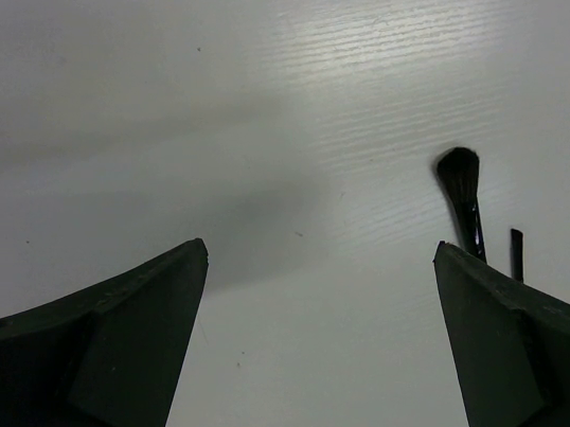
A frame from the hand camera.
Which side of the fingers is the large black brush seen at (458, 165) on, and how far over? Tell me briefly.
Just about 7.6 centimetres to the right.
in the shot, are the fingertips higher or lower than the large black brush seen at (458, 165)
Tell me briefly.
The fingertips are lower in the shot.
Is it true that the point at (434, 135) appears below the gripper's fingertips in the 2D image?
No.
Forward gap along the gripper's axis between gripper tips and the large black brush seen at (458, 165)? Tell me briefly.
Looks like 8.5 centimetres.
